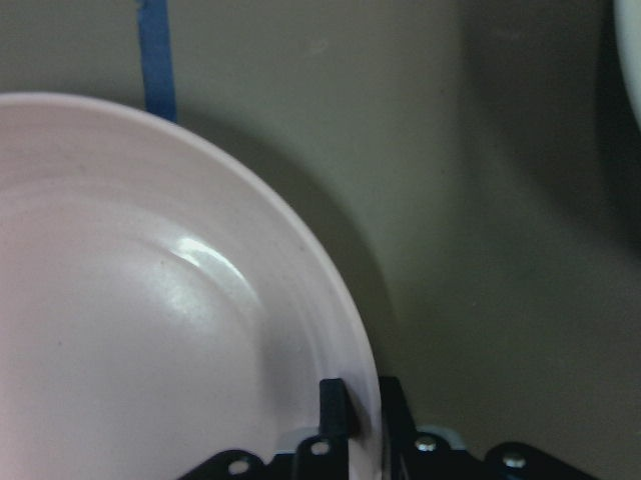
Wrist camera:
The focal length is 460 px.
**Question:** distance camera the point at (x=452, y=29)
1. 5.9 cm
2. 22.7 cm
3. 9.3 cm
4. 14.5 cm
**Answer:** 4

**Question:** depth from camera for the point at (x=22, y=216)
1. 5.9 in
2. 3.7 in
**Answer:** 1

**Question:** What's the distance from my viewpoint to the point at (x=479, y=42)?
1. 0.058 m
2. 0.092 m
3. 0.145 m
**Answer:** 3

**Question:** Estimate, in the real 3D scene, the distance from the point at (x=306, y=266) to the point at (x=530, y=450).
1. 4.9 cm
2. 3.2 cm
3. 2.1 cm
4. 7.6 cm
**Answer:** 4

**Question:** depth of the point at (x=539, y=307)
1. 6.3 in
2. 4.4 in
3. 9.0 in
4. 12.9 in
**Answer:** 1

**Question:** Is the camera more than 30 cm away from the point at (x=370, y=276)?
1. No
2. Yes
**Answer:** 1

